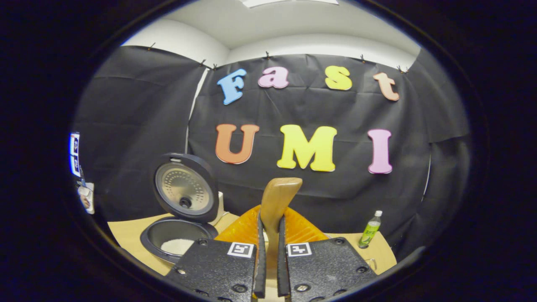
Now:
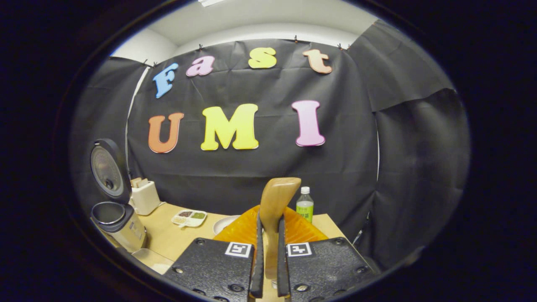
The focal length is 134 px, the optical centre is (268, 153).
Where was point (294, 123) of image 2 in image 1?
[369, 151]
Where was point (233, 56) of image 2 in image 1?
[307, 72]
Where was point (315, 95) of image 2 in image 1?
[387, 124]
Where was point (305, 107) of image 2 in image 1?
[379, 136]
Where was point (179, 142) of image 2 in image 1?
[253, 155]
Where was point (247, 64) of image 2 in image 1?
[324, 83]
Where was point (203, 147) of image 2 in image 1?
[279, 164]
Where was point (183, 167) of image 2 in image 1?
[255, 181]
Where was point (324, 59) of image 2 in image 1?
[391, 85]
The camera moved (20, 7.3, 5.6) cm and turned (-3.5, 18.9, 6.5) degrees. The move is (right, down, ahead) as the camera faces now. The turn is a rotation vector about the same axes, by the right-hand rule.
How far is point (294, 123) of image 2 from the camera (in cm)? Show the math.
In image 1: (369, 151)
Lens distortion: too large to triangulate
Depth by eye ≈ 71.4 cm
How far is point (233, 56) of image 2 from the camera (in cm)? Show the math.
In image 1: (307, 72)
Lens distortion: too large to triangulate
Depth by eye ≈ 69.1 cm
